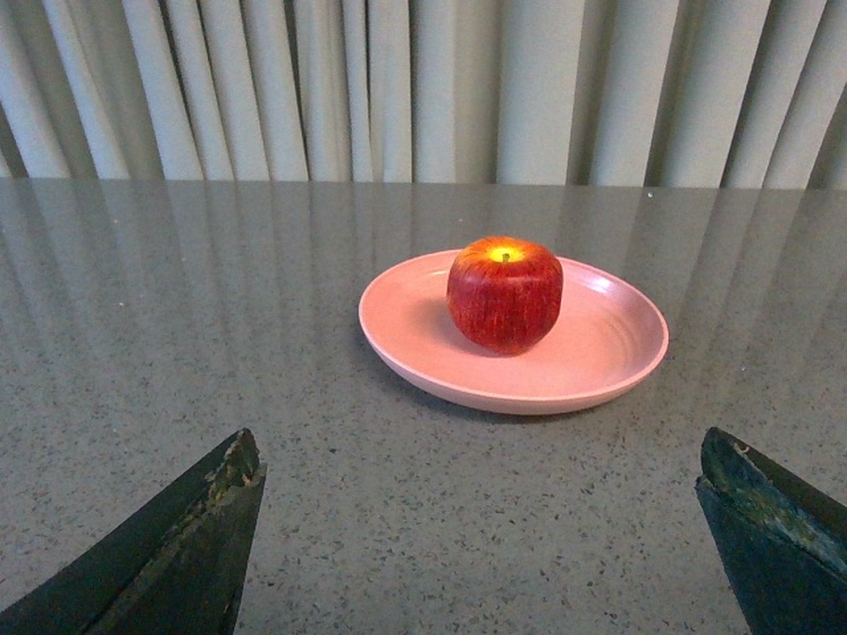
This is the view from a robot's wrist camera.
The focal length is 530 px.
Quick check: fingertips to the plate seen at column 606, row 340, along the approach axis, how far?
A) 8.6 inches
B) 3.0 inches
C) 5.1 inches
A)
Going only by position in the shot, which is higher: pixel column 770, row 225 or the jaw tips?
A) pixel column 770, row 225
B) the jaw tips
A)
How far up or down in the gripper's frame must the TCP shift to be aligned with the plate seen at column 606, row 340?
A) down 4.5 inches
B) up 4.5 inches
A)
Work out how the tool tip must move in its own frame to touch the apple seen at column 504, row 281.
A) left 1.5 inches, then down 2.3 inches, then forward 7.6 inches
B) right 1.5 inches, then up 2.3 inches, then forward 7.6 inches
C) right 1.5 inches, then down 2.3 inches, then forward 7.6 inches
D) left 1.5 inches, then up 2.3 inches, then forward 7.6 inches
C)
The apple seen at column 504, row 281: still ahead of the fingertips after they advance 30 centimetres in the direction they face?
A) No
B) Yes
A)
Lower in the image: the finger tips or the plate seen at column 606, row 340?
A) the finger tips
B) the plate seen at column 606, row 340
A)
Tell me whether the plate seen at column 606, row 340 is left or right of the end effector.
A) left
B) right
B)
